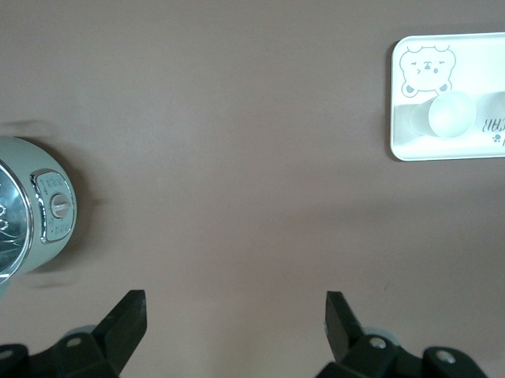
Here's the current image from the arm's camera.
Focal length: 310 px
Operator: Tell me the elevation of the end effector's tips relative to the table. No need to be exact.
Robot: I'd estimate 425 mm.
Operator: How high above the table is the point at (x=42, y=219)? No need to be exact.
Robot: It's 112 mm up.
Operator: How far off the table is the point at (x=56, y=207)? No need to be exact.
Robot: It's 92 mm up.
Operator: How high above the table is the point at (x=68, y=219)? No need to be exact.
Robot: Its height is 64 mm.
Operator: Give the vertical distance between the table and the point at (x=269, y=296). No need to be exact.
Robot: Its height is 0 mm.
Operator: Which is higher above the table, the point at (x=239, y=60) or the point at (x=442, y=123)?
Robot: The point at (x=442, y=123) is higher.
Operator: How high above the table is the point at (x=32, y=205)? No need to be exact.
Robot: It's 125 mm up.
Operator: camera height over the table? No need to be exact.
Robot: It's 578 mm up.
